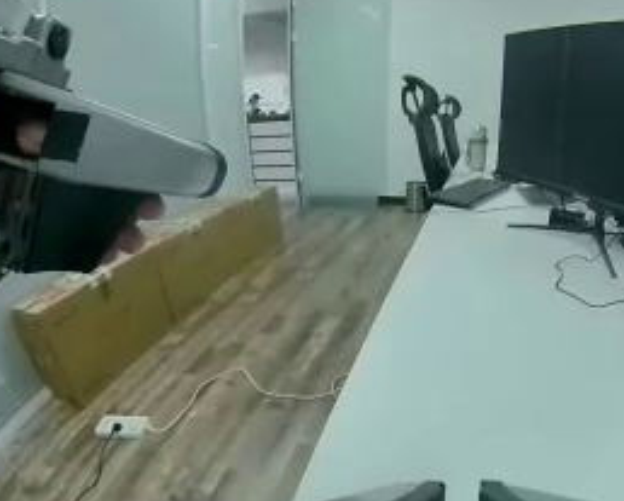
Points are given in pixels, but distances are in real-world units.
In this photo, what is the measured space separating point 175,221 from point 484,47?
9.845 feet

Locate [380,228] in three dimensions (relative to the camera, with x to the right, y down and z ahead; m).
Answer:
(0.615, -0.207, 3.381)

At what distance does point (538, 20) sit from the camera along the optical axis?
275.3cm

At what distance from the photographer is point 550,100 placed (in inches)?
26.17

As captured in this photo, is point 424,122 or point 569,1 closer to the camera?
point 424,122

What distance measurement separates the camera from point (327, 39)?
11.961 feet

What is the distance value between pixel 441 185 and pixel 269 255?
6.133ft

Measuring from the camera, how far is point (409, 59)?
3383 millimetres

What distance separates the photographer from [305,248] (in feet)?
10.21

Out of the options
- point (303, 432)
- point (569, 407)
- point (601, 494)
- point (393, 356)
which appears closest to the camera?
point (601, 494)

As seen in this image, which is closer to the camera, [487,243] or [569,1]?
[487,243]

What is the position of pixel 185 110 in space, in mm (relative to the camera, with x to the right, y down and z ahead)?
(-876, -923, 2565)

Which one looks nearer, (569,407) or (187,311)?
(569,407)

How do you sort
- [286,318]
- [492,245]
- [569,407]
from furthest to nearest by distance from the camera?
1. [286,318]
2. [492,245]
3. [569,407]

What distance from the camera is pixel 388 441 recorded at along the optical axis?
29.4 cm

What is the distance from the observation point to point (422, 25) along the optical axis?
10.637 ft

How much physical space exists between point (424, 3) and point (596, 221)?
135.58 inches

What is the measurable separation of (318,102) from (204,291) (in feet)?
7.85

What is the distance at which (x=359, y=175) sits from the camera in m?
3.98

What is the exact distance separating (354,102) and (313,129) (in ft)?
1.71

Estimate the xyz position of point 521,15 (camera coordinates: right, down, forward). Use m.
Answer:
(1.720, -2.307, 2.813)

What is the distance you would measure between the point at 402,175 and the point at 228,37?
2046 millimetres

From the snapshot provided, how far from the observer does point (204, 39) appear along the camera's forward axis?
2.61m
